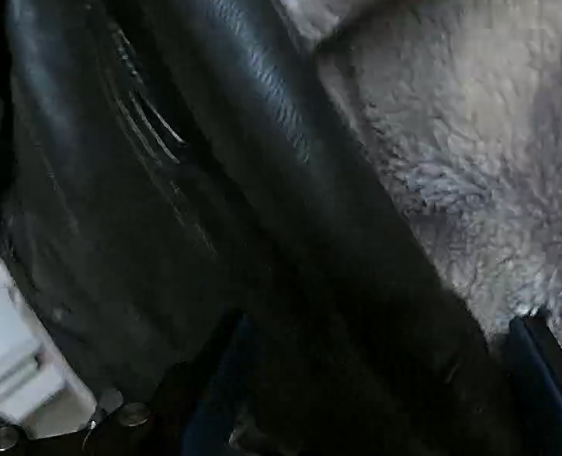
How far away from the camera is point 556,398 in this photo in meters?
0.076

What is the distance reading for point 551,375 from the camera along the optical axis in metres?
0.081

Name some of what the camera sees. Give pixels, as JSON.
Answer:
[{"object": "jacket", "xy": [199, 73]}]

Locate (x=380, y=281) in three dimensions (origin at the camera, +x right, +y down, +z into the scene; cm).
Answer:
(1.8, 1.0, 8.9)

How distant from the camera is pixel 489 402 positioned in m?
0.092

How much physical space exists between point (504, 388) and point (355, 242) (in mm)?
48

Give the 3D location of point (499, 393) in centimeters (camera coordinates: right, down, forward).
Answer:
(4.5, 3.7, 9.4)

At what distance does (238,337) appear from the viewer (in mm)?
111

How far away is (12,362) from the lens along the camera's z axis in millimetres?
1454

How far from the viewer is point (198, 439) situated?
87 mm

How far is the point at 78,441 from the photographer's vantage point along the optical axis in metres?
0.082

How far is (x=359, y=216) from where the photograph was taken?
8.8 centimetres
